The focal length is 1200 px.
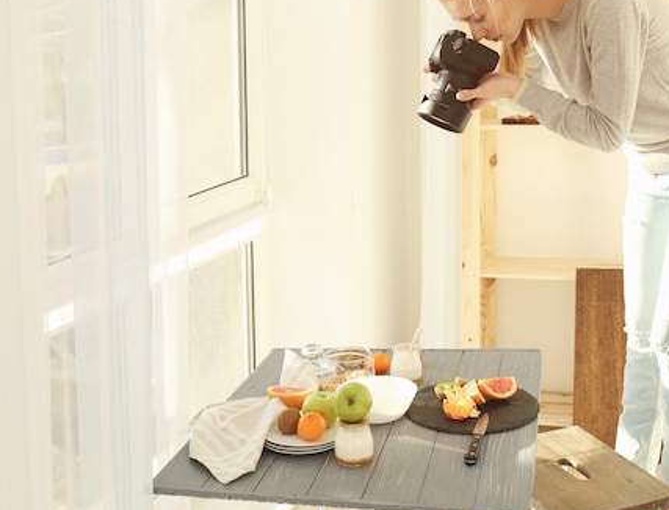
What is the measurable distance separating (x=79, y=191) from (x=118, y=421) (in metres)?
0.34

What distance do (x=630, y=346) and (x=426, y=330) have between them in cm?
91

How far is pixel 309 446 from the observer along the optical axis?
1789mm

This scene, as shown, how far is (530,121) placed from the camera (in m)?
3.48

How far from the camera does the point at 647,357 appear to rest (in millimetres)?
2553

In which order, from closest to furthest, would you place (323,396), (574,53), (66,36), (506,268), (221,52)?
(66,36) → (323,396) → (574,53) → (221,52) → (506,268)

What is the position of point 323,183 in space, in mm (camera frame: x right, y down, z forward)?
(-28, -180, 3036)

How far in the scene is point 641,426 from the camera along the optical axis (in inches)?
102

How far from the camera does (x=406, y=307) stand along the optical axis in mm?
3716

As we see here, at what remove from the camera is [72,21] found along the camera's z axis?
1.58 m

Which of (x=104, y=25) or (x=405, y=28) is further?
(x=405, y=28)

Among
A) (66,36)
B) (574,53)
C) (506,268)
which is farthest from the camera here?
(506,268)

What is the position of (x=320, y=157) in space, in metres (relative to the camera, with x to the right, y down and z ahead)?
(-0.04, -0.25, 3.03)

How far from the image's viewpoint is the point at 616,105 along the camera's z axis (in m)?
2.06

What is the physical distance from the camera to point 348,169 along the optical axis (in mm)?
3012

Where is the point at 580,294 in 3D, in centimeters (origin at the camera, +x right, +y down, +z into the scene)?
(71, 11, 343)

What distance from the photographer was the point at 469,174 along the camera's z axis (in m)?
3.46

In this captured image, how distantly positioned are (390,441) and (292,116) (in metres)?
1.37

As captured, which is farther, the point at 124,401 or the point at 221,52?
the point at 221,52

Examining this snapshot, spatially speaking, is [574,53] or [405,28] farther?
[405,28]

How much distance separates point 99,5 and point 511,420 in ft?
2.86

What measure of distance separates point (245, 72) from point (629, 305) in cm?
110

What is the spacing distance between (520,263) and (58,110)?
7.27 feet
